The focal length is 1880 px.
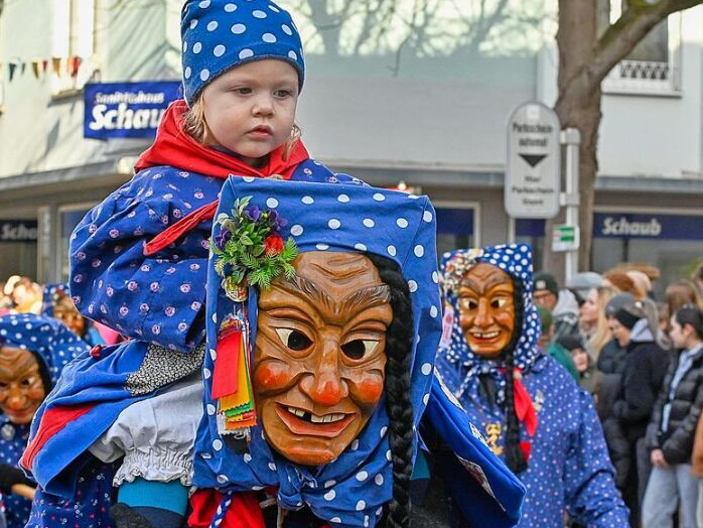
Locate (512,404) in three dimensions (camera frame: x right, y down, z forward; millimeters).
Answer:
(552, 483, 6457)

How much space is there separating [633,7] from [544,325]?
6820 millimetres

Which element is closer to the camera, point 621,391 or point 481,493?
point 481,493

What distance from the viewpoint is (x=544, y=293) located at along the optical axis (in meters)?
14.1

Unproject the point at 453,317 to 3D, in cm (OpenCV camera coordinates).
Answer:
(37, 20, 684)

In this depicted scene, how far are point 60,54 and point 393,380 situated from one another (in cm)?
2457

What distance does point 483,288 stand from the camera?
663 centimetres

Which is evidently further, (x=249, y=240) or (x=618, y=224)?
(x=618, y=224)

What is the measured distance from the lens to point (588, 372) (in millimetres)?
13213

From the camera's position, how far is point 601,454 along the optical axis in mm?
6420

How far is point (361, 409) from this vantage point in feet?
9.07

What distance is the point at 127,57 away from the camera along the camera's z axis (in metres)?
24.5

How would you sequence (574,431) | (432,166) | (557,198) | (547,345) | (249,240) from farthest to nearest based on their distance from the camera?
1. (432,166)
2. (557,198)
3. (547,345)
4. (574,431)
5. (249,240)

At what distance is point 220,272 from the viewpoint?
9.07 feet

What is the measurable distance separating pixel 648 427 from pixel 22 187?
54.4 feet

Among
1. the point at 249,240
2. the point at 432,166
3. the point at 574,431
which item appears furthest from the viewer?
the point at 432,166

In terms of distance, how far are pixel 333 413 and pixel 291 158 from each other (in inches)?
24.5

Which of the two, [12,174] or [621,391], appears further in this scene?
[12,174]

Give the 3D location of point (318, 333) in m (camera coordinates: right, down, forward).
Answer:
(-0.05, 0.10, 2.75)

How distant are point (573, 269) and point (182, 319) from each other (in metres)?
13.3

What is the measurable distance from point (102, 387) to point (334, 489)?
0.43 meters

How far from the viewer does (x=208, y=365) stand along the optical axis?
2756 mm

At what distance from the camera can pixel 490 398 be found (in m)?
6.49
